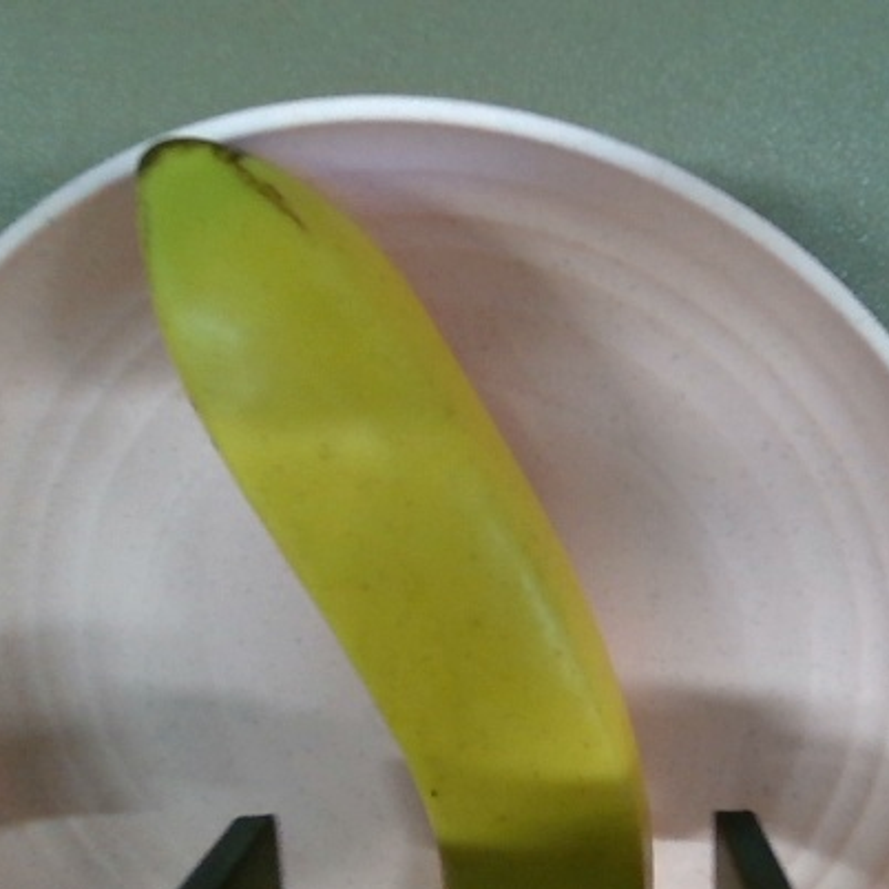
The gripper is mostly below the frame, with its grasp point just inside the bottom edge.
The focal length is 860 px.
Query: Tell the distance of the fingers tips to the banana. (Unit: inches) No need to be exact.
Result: around 4 in
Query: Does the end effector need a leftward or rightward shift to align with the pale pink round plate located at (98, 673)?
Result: left
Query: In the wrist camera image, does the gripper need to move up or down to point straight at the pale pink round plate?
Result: up
